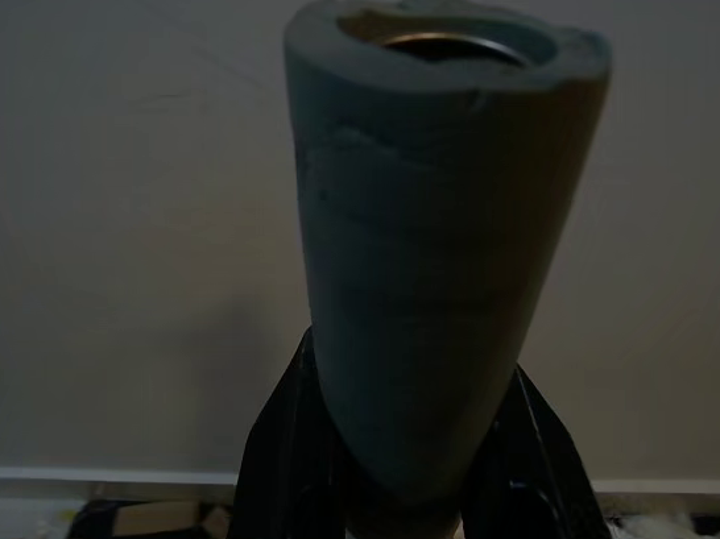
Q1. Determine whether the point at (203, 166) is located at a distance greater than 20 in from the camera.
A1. no

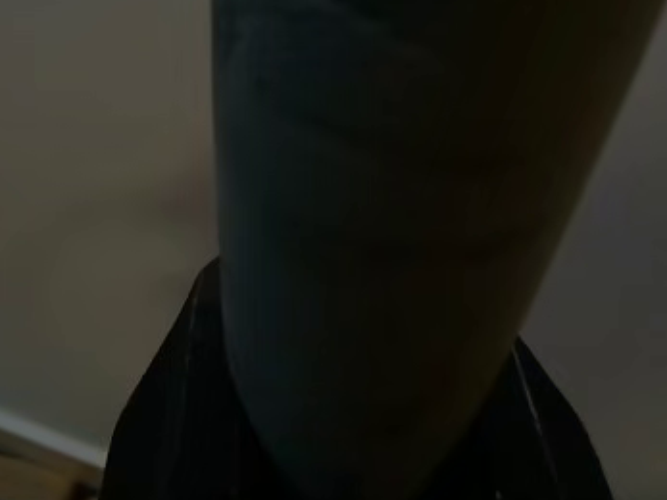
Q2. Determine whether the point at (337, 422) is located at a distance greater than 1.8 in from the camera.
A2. yes

